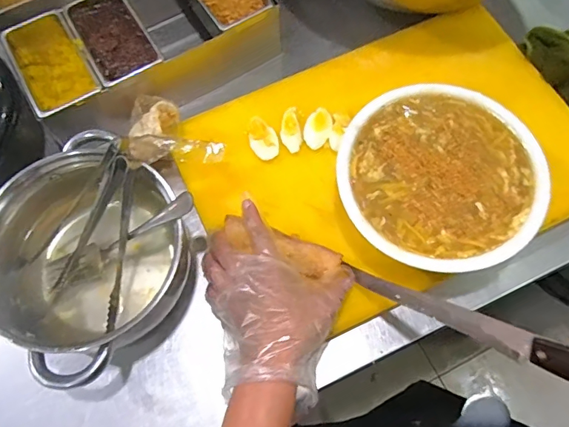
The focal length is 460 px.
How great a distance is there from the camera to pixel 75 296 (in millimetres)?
498

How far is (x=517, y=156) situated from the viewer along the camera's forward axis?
1.549 ft

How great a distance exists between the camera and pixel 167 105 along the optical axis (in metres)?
0.513

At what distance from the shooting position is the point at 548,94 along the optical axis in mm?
573

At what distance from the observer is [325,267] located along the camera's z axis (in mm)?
469

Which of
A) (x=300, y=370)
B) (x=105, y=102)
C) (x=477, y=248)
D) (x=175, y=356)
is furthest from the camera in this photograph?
(x=105, y=102)

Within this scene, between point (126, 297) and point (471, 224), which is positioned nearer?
point (471, 224)

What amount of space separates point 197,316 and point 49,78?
34.5cm

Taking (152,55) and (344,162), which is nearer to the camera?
(344,162)

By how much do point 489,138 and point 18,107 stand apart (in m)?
0.533

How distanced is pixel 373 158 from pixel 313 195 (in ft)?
0.282

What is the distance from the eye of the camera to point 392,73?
1.944 ft

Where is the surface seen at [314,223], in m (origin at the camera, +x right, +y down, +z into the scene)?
(0.034, 0.011, 0.514)

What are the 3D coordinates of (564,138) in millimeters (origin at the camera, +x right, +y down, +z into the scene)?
(336, -90, 561)

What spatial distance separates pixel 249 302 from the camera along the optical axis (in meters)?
0.398

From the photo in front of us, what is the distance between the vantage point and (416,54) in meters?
0.599

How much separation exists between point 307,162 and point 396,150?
10.8cm

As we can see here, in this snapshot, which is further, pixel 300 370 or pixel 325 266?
pixel 325 266

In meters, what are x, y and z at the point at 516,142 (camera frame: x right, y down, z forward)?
(0.238, -0.072, 0.478)

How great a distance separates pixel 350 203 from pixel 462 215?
0.108 meters

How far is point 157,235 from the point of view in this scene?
0.513m

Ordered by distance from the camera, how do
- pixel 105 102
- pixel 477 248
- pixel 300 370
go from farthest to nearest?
pixel 105 102 → pixel 477 248 → pixel 300 370

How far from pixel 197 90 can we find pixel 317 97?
0.177m
